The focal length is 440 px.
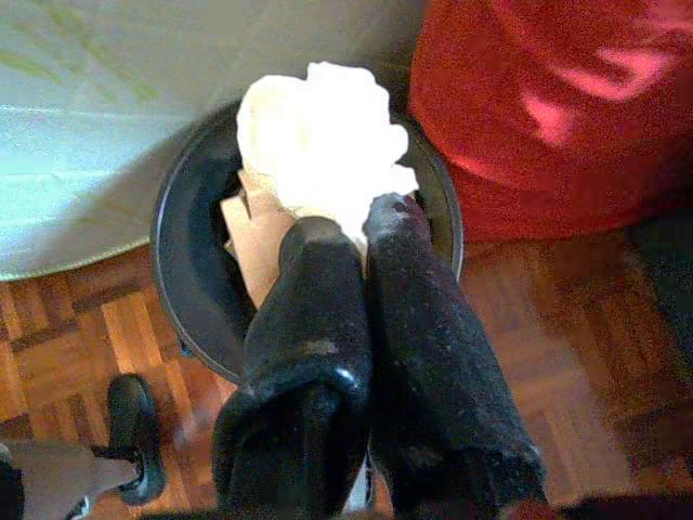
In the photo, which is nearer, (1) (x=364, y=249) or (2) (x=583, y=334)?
(1) (x=364, y=249)

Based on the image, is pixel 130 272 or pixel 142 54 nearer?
pixel 142 54

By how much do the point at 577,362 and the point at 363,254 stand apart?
0.697 meters

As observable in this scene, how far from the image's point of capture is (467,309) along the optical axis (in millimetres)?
65

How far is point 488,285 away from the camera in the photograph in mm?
679

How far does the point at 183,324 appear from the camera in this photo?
16.37 inches

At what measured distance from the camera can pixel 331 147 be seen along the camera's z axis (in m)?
0.092

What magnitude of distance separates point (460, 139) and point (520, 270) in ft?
1.244

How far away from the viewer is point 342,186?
89 millimetres

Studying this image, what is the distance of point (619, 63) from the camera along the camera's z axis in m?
0.228

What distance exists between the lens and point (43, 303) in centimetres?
71.1

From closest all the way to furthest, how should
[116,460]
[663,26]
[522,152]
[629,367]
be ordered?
[663,26], [522,152], [116,460], [629,367]

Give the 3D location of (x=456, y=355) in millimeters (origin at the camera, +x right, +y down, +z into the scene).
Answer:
(14, 13, 56)

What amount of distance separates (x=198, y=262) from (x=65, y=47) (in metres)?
0.245

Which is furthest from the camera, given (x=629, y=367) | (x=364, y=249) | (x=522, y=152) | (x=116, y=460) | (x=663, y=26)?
(x=629, y=367)

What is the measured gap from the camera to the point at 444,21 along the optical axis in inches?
10.92

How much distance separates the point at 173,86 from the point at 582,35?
0.294 m

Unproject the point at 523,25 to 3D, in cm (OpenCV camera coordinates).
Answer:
(9.2, -11.7, 22.5)

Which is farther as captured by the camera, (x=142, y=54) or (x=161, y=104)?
(x=161, y=104)

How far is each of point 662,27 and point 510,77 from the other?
0.083 m

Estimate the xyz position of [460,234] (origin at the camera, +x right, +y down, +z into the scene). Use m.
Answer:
(0.105, -0.017, 0.401)

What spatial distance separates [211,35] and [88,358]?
589mm

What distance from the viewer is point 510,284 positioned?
0.677 meters
